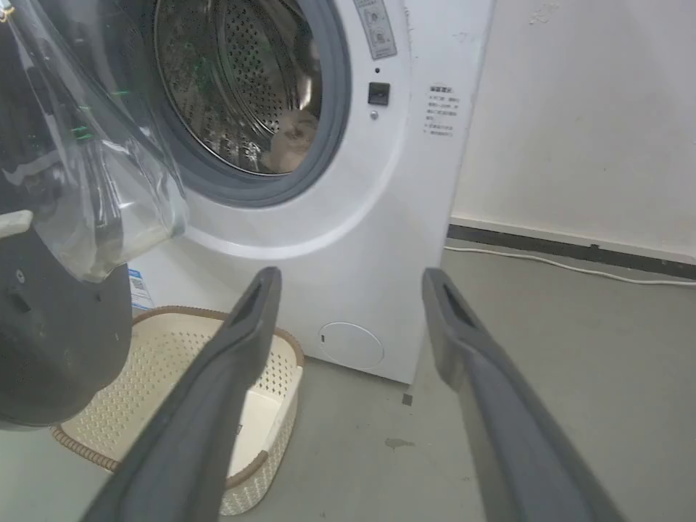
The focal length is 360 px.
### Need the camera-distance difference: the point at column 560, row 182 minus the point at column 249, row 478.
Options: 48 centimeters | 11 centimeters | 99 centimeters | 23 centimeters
48 centimeters

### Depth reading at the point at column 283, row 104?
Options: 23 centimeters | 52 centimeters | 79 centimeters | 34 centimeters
79 centimeters

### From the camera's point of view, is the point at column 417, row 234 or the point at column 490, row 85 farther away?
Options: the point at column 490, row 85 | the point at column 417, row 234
the point at column 490, row 85

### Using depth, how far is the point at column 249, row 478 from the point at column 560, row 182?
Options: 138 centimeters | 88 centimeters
88 centimeters

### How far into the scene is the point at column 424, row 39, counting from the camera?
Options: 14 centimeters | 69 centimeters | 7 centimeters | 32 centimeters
32 centimeters

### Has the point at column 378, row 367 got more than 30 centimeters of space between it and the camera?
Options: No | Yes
Yes

